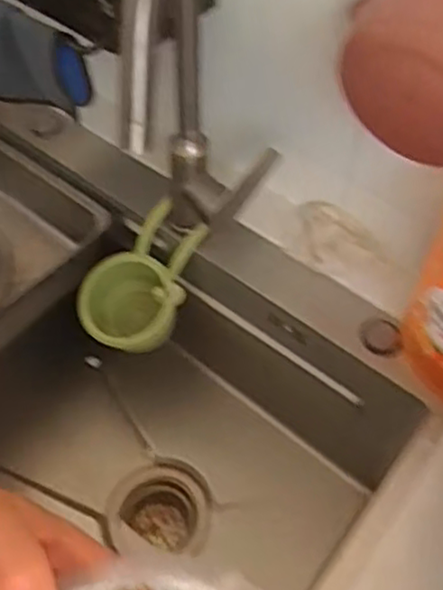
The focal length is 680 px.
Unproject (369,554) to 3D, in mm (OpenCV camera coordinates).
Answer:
(115, 199, 557)

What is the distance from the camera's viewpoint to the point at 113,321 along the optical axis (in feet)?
2.68

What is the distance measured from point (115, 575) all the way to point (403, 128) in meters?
0.39

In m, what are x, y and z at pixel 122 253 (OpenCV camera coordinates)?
(-0.110, -0.048, 0.752)

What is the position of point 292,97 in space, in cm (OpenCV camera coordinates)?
(7.5, -20.8, 69.4)

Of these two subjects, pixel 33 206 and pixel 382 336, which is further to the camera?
pixel 33 206

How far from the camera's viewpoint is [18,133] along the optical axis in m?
0.81

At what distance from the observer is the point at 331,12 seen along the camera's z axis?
1.950 ft

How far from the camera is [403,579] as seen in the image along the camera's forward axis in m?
0.54

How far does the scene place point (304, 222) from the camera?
0.73 m

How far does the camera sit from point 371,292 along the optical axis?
694mm

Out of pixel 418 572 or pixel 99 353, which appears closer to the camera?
pixel 418 572

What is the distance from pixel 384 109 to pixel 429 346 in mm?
213

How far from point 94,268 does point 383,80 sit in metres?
0.38

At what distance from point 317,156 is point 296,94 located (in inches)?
2.71

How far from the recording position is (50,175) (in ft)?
2.73

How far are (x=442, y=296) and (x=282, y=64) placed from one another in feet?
0.95

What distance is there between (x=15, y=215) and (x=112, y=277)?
0.552 ft

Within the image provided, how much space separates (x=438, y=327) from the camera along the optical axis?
0.57 meters

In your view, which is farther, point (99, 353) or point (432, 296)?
point (99, 353)

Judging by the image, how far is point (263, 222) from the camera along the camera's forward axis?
734mm

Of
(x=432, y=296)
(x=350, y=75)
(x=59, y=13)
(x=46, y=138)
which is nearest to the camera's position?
(x=350, y=75)

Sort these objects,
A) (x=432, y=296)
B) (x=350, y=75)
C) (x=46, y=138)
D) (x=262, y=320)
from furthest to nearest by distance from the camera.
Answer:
(x=46, y=138)
(x=262, y=320)
(x=432, y=296)
(x=350, y=75)
